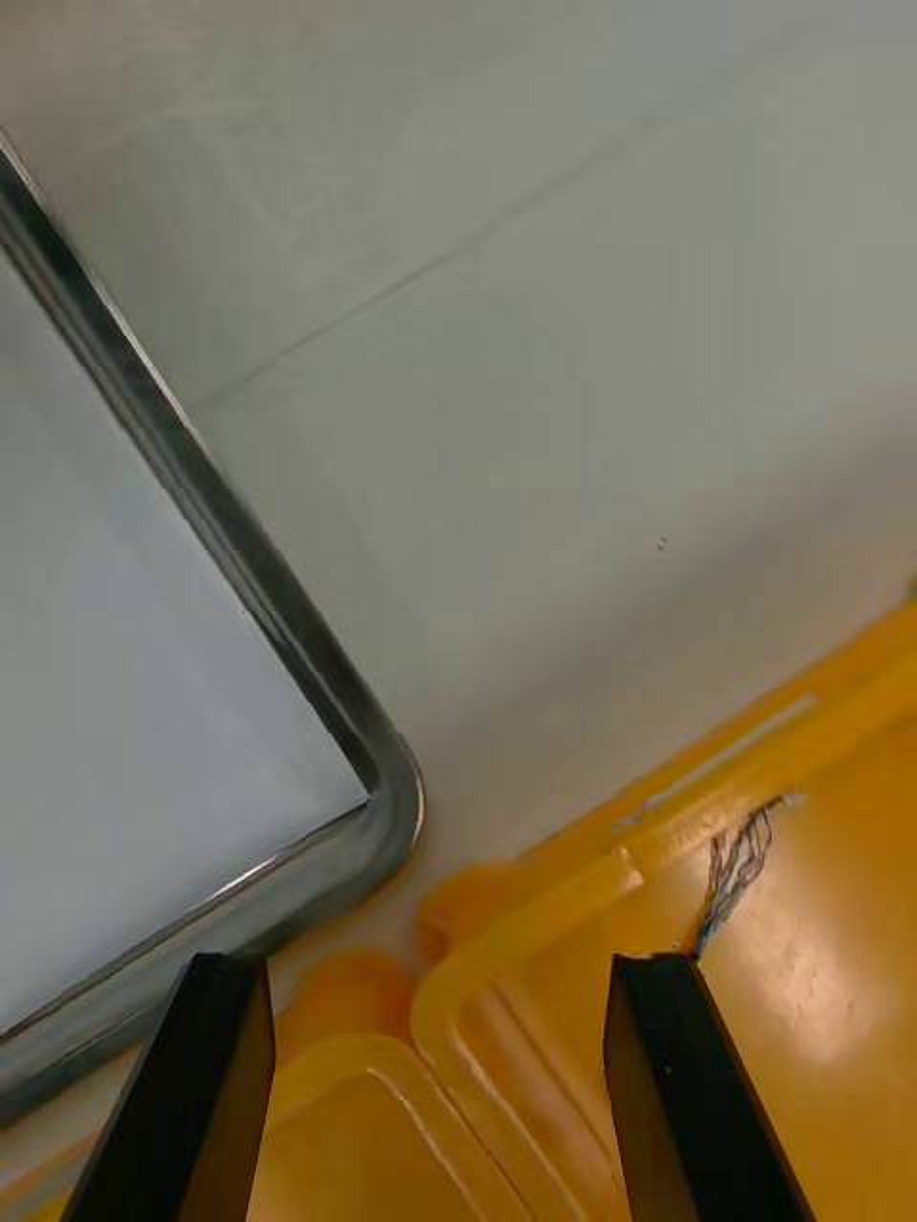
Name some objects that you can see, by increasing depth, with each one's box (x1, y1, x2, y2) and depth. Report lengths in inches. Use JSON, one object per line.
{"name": "metal tray", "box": [0, 141, 422, 1127], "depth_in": 11.2}
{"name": "yellow plastic bin", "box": [248, 1035, 531, 1222], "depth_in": 12.3}
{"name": "thin wire bundle", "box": [693, 794, 793, 960], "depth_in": 12.5}
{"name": "yellow plastic bin", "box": [413, 655, 917, 1222], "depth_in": 12.8}

